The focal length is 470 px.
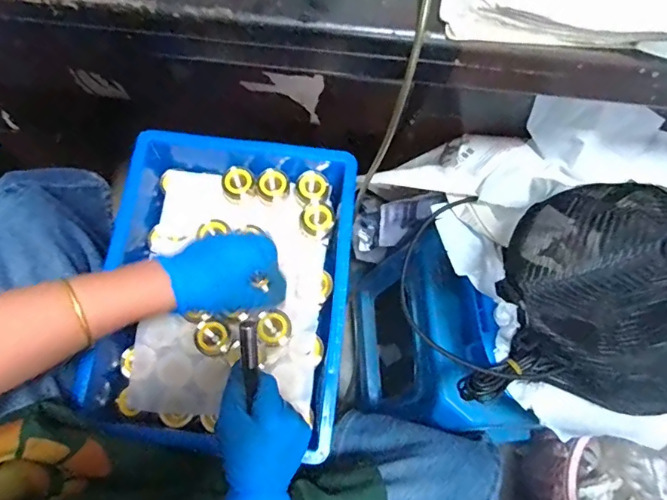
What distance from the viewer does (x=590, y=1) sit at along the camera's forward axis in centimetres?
39.3

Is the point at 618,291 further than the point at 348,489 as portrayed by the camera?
No

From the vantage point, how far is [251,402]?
0.408 m

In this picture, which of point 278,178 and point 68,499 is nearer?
point 68,499

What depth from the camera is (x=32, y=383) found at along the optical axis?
0.415 meters

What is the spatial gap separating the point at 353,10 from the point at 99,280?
29.4 cm

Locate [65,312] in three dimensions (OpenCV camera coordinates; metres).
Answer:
(-0.202, 0.048, 0.340)

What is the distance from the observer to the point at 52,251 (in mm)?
441

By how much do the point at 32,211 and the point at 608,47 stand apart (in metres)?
0.523

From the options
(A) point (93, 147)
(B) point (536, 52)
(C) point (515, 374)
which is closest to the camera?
(B) point (536, 52)

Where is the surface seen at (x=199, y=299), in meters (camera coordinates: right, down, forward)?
(-0.116, 0.043, 0.394)

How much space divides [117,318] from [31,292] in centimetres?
6.5

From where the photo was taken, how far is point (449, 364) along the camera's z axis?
60.7 centimetres

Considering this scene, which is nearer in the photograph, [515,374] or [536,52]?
[536,52]

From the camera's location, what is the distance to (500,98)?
0.549 meters

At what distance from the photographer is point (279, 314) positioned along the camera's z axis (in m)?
0.519

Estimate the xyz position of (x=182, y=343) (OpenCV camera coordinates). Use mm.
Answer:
(-173, 107, 522)

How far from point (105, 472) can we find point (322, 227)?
335mm

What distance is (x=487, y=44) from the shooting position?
374 millimetres

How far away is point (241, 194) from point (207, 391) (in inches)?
9.27

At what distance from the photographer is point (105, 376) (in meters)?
0.511

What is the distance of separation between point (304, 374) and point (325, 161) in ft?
0.839

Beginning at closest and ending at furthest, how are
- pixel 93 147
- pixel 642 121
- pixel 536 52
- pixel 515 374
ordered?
1. pixel 536 52
2. pixel 515 374
3. pixel 642 121
4. pixel 93 147
